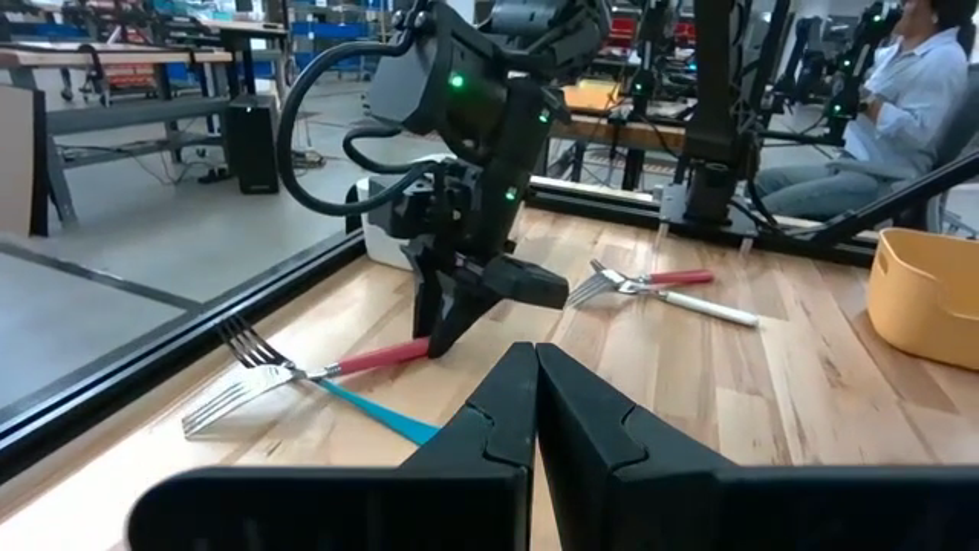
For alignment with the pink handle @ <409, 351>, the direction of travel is left.
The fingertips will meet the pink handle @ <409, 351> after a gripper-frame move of 75 mm left, 126 mm down and 243 mm forward.
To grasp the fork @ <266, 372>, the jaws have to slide left.
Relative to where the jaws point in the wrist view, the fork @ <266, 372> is 128 mm down.
